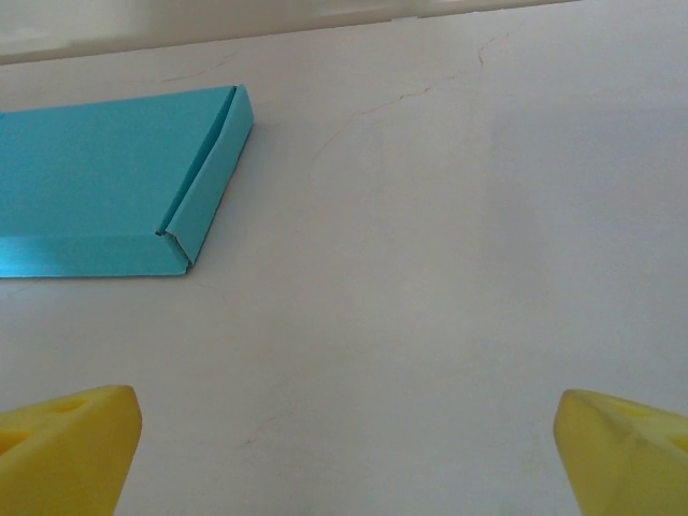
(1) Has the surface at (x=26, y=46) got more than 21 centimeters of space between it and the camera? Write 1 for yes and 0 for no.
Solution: 1
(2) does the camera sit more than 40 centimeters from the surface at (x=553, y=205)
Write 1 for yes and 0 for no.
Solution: 0
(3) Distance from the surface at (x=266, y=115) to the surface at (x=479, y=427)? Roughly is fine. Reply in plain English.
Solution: Straight-line distance, the surface at (x=479, y=427) to the surface at (x=266, y=115): 25 centimeters.
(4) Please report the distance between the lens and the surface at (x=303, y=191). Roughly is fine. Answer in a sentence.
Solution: From the lens, the surface at (x=303, y=191) is about 24 centimeters away.
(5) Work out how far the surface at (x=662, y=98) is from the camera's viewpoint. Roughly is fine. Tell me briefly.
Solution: The surface at (x=662, y=98) is at a depth of 24 centimeters.
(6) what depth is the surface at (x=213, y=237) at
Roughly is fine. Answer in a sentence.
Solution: The photo places the surface at (x=213, y=237) at a depth of 23 centimeters.
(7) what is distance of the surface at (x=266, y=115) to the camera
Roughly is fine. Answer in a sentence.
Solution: The surface at (x=266, y=115) lies at roughly 30 centimeters from the camera.
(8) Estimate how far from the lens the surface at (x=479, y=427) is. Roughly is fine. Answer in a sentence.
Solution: The photo places the surface at (x=479, y=427) at a depth of 15 centimeters.
